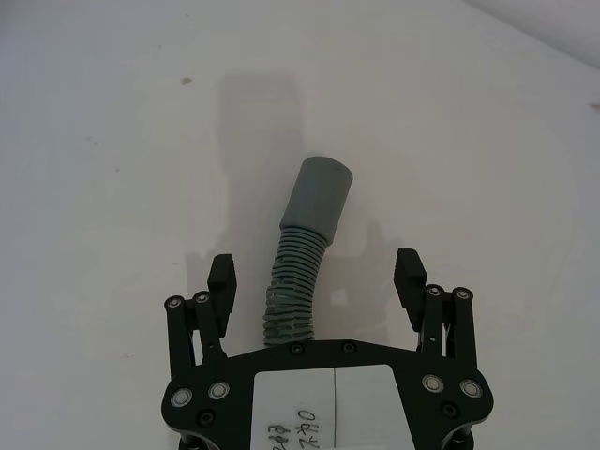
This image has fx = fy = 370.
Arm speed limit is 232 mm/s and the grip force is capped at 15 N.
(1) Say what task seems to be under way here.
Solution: The gripper seems to be lining up to grasp an item lying between its open fingers.
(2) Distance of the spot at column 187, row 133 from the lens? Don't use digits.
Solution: Twenty-four centimetres.
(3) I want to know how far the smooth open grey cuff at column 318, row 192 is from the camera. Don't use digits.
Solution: Nineteen centimetres.
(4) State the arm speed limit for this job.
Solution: 232 mm/s
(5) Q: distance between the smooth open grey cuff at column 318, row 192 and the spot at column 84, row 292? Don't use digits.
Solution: Fourteen centimetres.
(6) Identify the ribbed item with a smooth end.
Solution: It looks like a short piece of grey-green corrugated hose.
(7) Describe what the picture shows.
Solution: A black two-fingered gripper with a white label is open over a ribbed grey-green tube on a pale, slightly marked surface.
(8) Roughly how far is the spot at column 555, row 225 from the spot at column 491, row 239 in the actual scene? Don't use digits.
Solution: Five centimetres.
